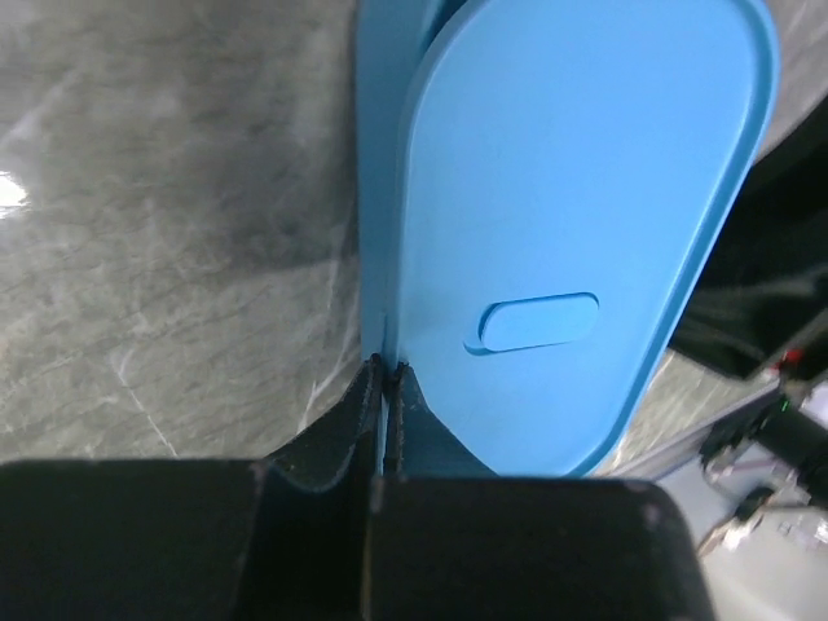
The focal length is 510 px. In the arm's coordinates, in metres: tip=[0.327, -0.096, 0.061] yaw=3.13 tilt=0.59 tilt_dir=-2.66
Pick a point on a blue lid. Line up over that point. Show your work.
Blue lid: at (559, 149)
Going straight down, the gripper lands at: (325, 290)
Gap right in the image ~ 0.042 m
Gap up in the image ~ 0.062 m
Image right, in the arm's axes = (cos(yaw), sin(yaw)) = (cos(3.13), sin(3.13)) = (-1.000, 0.012)
Image up, in the arm's axes = (-sin(yaw), cos(yaw)) = (-0.012, -1.000)
Move = gap right * image right + gap up * image up = 0.042 * (-1.000, 0.012) + 0.062 * (-0.012, -1.000) = (-0.043, -0.061) m
Goal = tip + move = (0.327, -0.096) + (-0.043, -0.061) = (0.284, -0.157) m
Length of the move = sqrt((-0.043)**2 + (-0.061)**2) = 0.075 m
Lined up before the move (within 0.02 m)? 0.075 >= 0.02, so no
